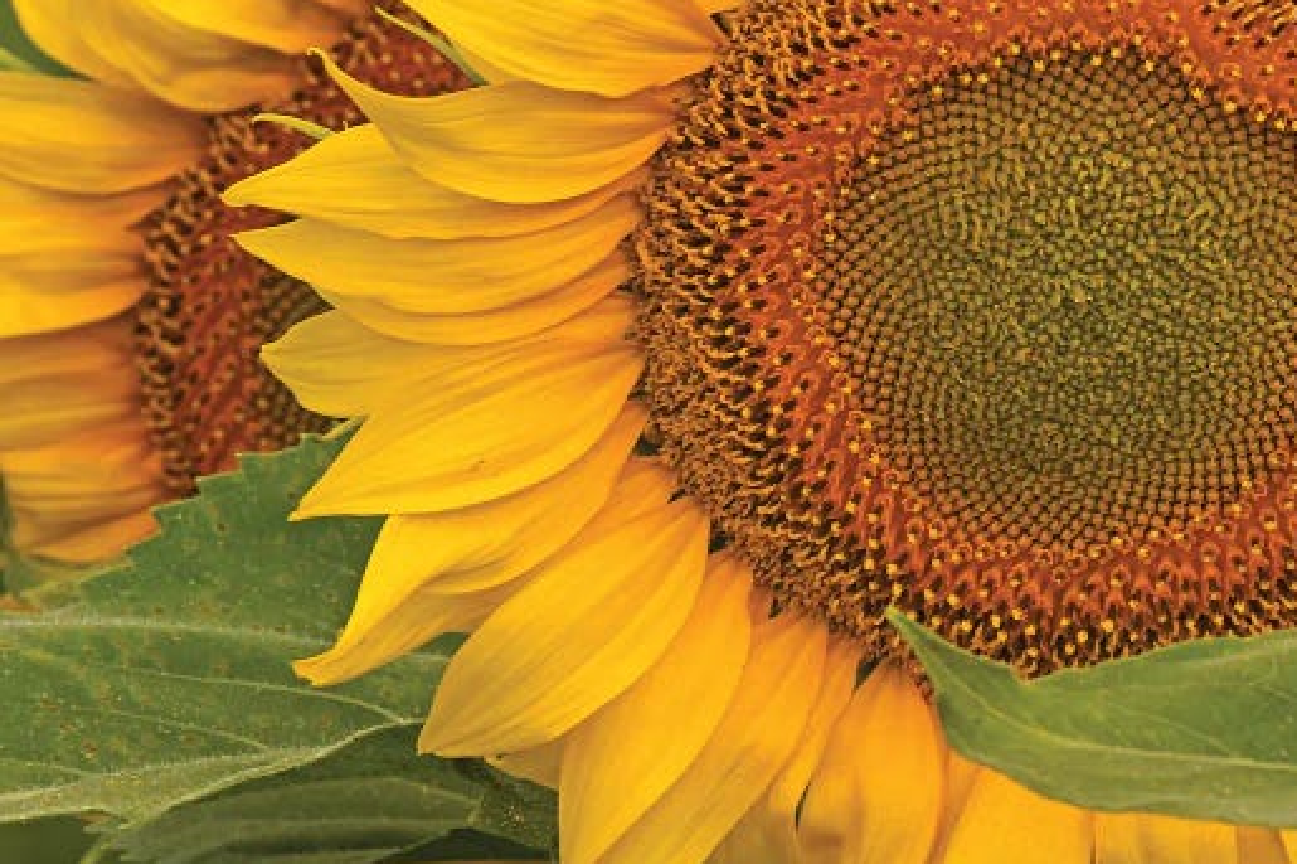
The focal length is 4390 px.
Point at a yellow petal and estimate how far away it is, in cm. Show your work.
Pixel: (444, 263)
Endpoints: (253, 253), (615, 253)
Apparent span = 615 - 253 = 362 px
Physical span ≈ 5.8 cm
Depth = focal length * physical span / apparent span = 4390 * 5.8 / 362 = 70.3 cm
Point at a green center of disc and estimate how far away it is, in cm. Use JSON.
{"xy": [1086, 295], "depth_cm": 69.8}
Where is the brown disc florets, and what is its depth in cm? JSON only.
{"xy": [1099, 260], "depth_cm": 69.8}
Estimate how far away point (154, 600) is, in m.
0.70
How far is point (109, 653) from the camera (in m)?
0.68
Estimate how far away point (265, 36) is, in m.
0.80
